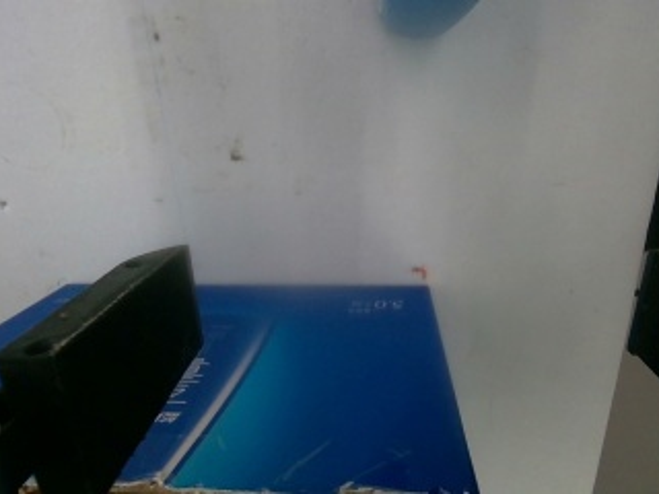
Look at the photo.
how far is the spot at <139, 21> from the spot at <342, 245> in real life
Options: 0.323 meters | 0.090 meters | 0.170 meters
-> 0.170 meters
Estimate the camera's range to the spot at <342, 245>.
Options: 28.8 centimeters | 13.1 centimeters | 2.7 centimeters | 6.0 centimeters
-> 28.8 centimeters
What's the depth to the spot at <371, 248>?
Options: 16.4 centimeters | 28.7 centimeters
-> 28.7 centimeters
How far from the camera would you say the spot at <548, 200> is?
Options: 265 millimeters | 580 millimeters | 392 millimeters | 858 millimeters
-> 265 millimeters
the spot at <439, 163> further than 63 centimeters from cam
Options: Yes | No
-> No
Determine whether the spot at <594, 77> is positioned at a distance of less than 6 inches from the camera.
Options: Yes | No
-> No
